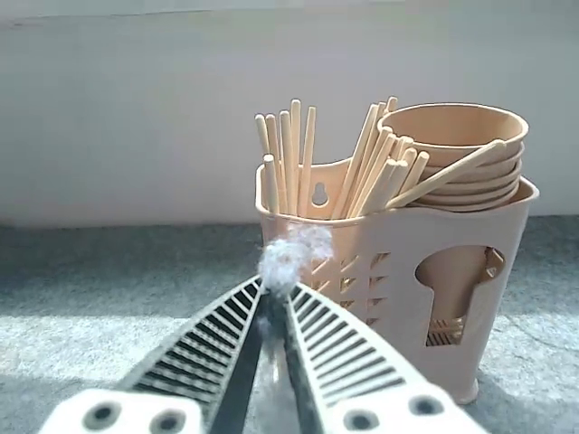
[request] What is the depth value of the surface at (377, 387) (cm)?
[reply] That's 8.2 cm.
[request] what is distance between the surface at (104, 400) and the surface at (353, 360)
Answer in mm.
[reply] That's roughly 51 mm.
